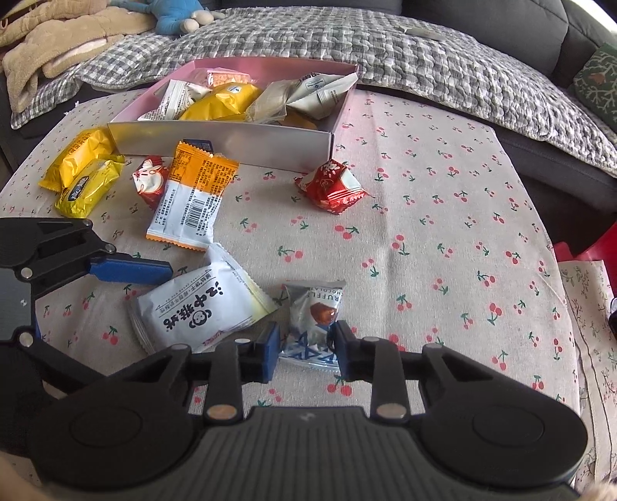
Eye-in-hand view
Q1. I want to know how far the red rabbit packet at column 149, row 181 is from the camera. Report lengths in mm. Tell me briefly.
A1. Maybe 184 mm.

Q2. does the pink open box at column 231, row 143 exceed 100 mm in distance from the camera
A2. Yes

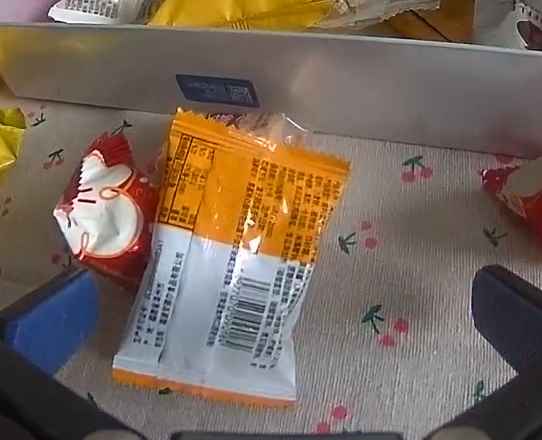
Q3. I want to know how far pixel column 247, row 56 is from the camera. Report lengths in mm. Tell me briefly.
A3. Maybe 195 mm.

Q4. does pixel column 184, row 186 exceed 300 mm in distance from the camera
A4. No

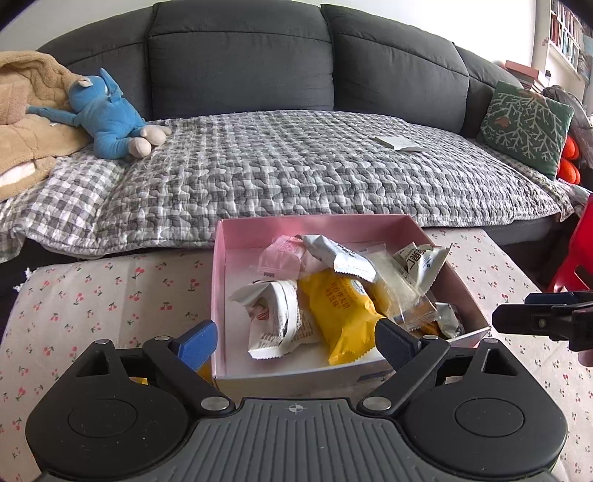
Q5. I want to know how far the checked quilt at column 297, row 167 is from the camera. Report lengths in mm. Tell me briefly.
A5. Maybe 400 mm.

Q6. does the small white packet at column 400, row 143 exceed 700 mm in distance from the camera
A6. No

